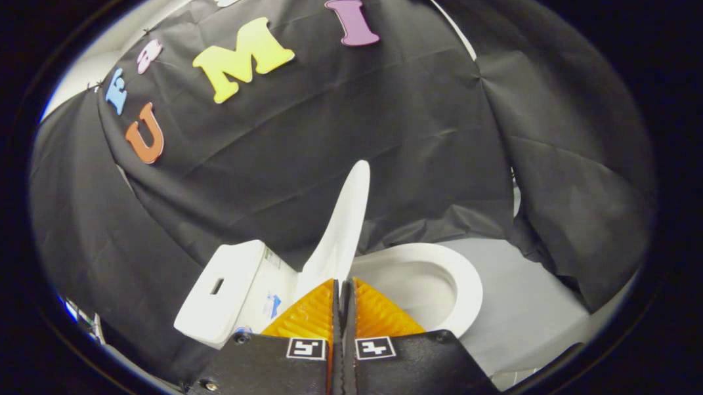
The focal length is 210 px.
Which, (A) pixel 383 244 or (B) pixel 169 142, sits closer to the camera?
(B) pixel 169 142

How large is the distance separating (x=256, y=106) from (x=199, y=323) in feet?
2.852

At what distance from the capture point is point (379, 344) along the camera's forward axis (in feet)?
0.209

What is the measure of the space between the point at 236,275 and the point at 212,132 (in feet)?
2.446

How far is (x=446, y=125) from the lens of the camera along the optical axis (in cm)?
80.0

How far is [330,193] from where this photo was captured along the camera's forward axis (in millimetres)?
1010

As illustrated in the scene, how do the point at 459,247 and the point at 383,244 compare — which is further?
the point at 383,244

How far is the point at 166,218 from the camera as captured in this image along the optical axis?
3.038 feet

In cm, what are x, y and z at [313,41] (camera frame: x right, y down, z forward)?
(-14.0, -69.3, 58.0)

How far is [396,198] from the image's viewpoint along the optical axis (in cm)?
104.8

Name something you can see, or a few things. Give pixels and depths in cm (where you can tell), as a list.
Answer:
- tank (228, 282): 40.2 cm
- bowl (434, 282)

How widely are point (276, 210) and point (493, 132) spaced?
112.6cm

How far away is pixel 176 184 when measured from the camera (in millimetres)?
882

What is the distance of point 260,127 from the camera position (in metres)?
0.788

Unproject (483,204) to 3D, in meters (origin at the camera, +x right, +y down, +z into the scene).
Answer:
(0.706, 0.043, 0.972)

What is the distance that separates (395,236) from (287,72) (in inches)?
43.18

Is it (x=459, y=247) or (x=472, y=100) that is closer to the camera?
(x=472, y=100)

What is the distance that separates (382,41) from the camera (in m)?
0.596
